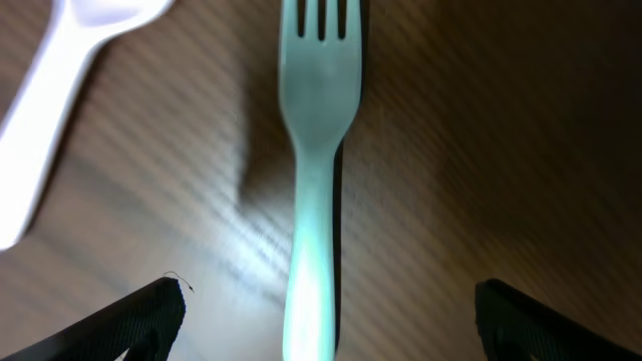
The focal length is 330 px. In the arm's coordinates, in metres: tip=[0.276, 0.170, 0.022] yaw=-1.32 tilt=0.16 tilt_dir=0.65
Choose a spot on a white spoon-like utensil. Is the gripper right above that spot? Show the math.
White spoon-like utensil: pixel (55, 95)
Spot straight below the gripper: (324, 253)
Offset right in the picture ~ -0.094 m
Offset up in the picture ~ 0.054 m
Picture right, in the arm's axes = (cos(yaw), sin(yaw)) = (cos(-1.32), sin(-1.32)) = (0.248, -0.969)
Picture up, in the arm's axes = (-sin(yaw), cos(yaw)) = (0.969, 0.248)
Move = offset right * picture right + offset up * picture up = -0.094 * (0.248, -0.969) + 0.054 * (0.969, 0.248) = (0.029, 0.104) m
Goal = tip + move = (0.276, 0.170) + (0.029, 0.104) = (0.305, 0.274) m
Length of the move = sqrt(0.029**2 + 0.104**2) = 0.108 m
Lined up (within 0.02 m)? 0.108 >= 0.02, so no
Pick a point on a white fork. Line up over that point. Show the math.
White fork: pixel (320, 150)
Spot straight below the gripper: (324, 253)
Offset right in the picture ~ -0.003 m
Offset up in the picture ~ 0.038 m
Picture right, in the arm's axes = (cos(yaw), sin(yaw)) = (cos(-1.32), sin(-1.32)) = (0.248, -0.969)
Picture up, in the arm's axes = (-sin(yaw), cos(yaw)) = (0.969, 0.248)
Move = offset right * picture right + offset up * picture up = -0.003 * (0.248, -0.969) + 0.038 * (0.969, 0.248) = (0.036, 0.012) m
Goal = tip + move = (0.276, 0.170) + (0.036, 0.012) = (0.312, 0.182) m
Length of the move = sqrt(0.036**2 + 0.012**2) = 0.038 m
Already lined up (within 0.02 m)? 0.038 >= 0.02, so no
